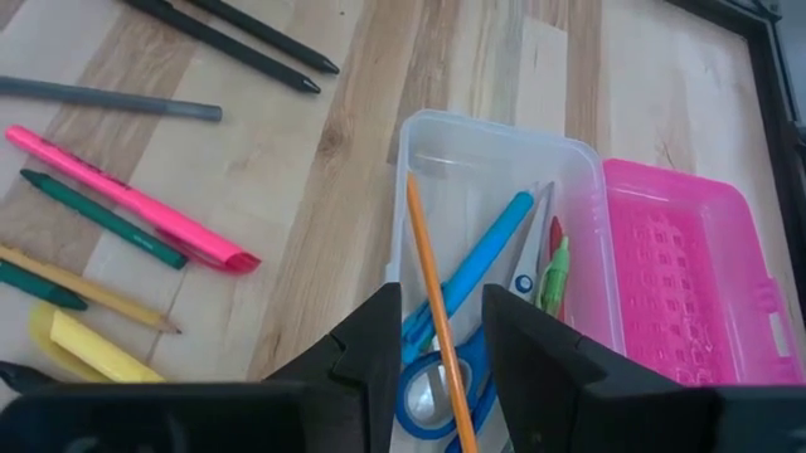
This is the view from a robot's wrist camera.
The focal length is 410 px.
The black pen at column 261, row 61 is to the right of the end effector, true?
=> No.
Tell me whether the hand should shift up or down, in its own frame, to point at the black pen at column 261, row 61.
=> For pointing at the black pen at column 261, row 61, the required vertical shift in the gripper frame is up.
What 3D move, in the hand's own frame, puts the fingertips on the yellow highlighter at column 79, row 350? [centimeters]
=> It's 15.2 cm to the left, 5.6 cm down and 5.1 cm forward.
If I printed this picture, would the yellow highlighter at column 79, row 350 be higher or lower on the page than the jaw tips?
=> In the picture, the yellow highlighter at column 79, row 350 appears lower than the jaw tips.
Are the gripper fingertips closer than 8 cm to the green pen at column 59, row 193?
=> No.
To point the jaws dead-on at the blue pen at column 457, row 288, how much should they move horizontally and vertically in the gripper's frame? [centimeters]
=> In the end effector's frame, pointing the fingers straight at the blue pen at column 457, row 288 calls for a shift of 1.9 cm to the right and 5.7 cm down.
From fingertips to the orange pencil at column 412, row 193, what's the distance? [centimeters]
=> Around 13.1 cm to the orange pencil at column 412, row 193.
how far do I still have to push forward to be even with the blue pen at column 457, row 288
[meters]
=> 0.108 m.
